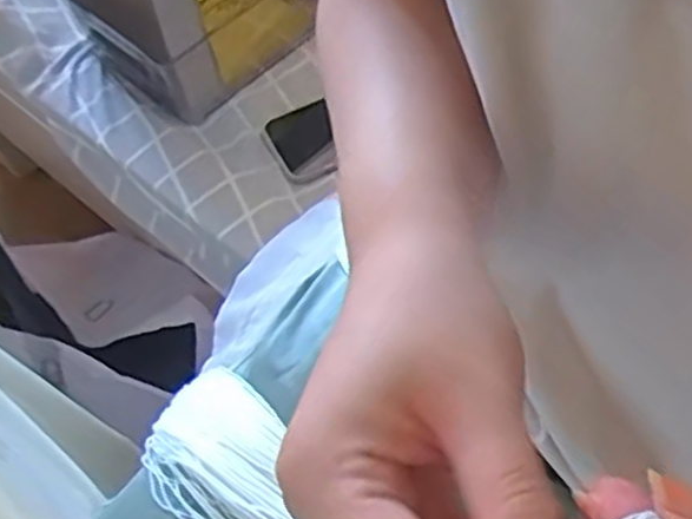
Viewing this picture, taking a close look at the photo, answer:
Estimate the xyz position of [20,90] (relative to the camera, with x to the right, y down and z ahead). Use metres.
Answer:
(-0.276, -0.146, 0.765)

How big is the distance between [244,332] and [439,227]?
338mm

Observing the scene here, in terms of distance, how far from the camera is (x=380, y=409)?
0.673 feet

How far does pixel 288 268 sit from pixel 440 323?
14.12 inches

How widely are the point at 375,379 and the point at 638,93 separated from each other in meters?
0.116

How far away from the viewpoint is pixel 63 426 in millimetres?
643

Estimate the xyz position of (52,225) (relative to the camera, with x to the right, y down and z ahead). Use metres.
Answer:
(-0.426, -0.047, 1.292)

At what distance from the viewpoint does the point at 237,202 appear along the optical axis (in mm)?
667

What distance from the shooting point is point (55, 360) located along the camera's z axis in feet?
2.559

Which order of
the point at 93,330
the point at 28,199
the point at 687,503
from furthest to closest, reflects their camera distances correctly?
the point at 28,199 > the point at 93,330 > the point at 687,503

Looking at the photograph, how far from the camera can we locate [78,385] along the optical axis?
2.584 feet

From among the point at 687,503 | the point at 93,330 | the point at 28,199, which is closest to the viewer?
the point at 687,503

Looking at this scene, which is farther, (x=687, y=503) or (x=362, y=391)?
(x=362, y=391)

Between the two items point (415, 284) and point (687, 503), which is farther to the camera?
point (415, 284)

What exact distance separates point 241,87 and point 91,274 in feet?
0.965

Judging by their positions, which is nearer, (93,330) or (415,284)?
(415,284)

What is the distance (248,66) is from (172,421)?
42.7cm

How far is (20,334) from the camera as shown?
77.7 centimetres

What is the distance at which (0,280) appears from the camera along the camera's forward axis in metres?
0.732

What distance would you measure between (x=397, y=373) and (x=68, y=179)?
3.952 ft

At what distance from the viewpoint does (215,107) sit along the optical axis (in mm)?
753

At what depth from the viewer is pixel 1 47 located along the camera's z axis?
0.783m

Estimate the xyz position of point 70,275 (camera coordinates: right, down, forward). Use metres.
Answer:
(-0.287, 0.019, 0.921)
